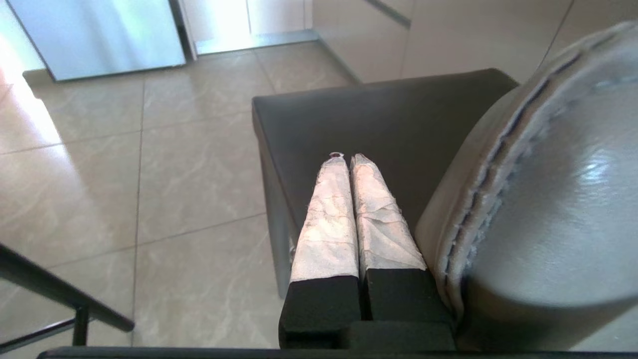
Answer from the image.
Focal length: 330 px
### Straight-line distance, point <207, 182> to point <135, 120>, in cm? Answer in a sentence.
That's roughly 54.3 cm.

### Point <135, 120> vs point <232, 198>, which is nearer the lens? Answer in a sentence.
Point <232, 198> is the nearer one.

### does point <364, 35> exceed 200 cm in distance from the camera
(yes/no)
no

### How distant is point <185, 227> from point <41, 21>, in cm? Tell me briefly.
roughly 128.1 cm

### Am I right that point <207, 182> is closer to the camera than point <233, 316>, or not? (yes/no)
no

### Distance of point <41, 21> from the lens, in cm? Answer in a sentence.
The depth is 144.1 cm.

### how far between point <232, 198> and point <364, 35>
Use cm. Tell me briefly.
About 79.4 cm apart.

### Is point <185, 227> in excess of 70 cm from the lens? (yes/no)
yes

